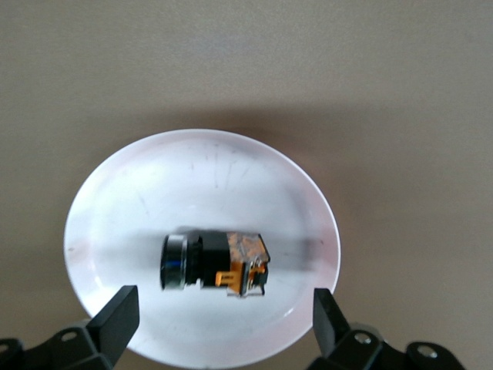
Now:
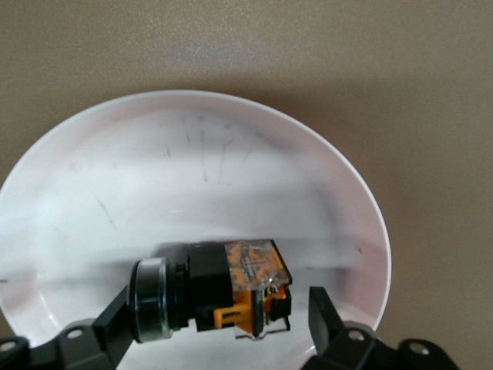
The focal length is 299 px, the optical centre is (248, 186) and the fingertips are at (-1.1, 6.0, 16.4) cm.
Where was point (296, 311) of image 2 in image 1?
[270, 282]
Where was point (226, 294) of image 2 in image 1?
[226, 263]
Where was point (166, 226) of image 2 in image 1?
[185, 216]
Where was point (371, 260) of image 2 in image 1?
[328, 250]
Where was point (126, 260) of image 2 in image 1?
[155, 238]
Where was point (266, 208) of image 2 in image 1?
[256, 209]
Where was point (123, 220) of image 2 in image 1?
[156, 211]
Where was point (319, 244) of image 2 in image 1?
[292, 236]
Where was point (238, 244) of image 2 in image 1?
[235, 234]
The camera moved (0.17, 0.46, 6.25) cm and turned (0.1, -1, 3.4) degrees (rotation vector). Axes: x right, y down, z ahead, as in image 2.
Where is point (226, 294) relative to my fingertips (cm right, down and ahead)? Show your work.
Same point in image 1: (226, 263)
Lens distortion: small
Corrected for the turn = (226, 263) rotated by (-0.1, 1, -3.4) degrees = (236, 264)
Disparity in y = 264 - 294 = -30 px
Pixels from centre = 264 - 186 = 78 px
Depth = (focal length * move down - pixels from centre * move ahead) / disparity = (299 * 0.46 - 78 * 6.25) / (-30) = (137.54 - 487.5) / (-30) = -349.96 / (-30) = 11.7 cm
Right of the camera = (x - centre x) * depth / focal length = (226 - 248) * 11.7 / 299 = -0.9 cm
Down from the camera = (y - centre y) * depth / focal length = (294 - 186) * 11.7 / 299 = 4.2 cm
Offset = (right, down, depth) - fingertips = (-0.9, 4.2, 11.7) - (-1.1, 6.0, 16.4) = (0.2, -1.8, -4.7) cm
Between the fingers? no
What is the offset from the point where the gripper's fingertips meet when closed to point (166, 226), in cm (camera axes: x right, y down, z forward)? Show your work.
Same point in image 1: (185, 216)
Lens distortion: small
Corrected for the turn = (185, 216) rotated by (-0.1, 1, -3.4) degrees = (192, 220)
Disparity in x = 192 - 166 = 26 px
Pixels from centre = 192 - 248 = -56 px
Depth = (focal length * move right - pixels from centre * move ahead) / disparity = (299 * 0.17 - (-56) * 6.25) / 26 = (50.83 - (-350)) / 26 = 400.83 / 26 = 15.4 cm
Right of the camera = (x - centre x) * depth / focal length = (166 - 248) * 15.4 / 299 = -4.2 cm
Down from the camera = (y - centre y) * depth / focal length = (226 - 186) * 15.4 / 299 = 2.1 cm
Offset = (right, down, depth) - fingertips = (-4.2, 2.1, 15.4) - (-1.1, 6.0, 16.4) = (-3.1, -3.9, -1.0) cm
Between the fingers? no
